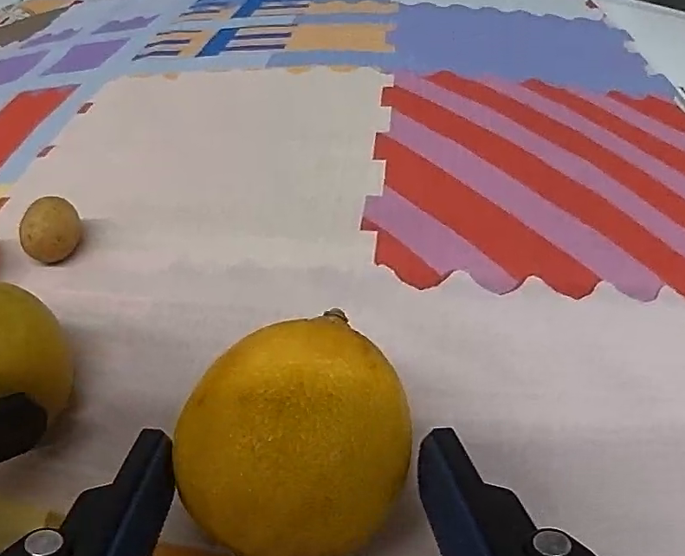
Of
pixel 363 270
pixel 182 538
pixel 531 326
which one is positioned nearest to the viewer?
pixel 182 538

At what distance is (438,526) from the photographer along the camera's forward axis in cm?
9.7

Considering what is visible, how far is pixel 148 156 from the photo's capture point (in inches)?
10.05

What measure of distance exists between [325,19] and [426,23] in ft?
0.261

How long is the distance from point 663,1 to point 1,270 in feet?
2.663

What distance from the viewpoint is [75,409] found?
0.154 m

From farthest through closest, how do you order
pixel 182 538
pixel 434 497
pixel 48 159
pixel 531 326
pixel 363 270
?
1. pixel 48 159
2. pixel 363 270
3. pixel 531 326
4. pixel 182 538
5. pixel 434 497

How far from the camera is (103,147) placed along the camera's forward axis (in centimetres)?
26.7

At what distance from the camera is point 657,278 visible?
0.605 ft

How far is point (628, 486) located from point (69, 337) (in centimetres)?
19.1

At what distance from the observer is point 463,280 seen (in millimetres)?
188

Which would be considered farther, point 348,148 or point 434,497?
point 348,148

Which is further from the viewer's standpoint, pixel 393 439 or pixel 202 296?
pixel 202 296

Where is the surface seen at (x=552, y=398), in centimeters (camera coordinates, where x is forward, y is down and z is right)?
(15.2, 3.6, 6.5)

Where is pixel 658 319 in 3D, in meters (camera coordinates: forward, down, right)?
(0.171, 0.014, 0.116)

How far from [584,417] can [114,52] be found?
41.3cm

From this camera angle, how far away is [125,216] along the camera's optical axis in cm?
22.2

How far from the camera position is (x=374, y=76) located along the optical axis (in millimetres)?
307

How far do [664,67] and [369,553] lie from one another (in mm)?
396

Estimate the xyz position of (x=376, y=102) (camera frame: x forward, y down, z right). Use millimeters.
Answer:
(281, -96, 19)

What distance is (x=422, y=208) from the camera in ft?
0.708

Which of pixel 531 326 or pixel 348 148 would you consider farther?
pixel 348 148

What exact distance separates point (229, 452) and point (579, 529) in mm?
97
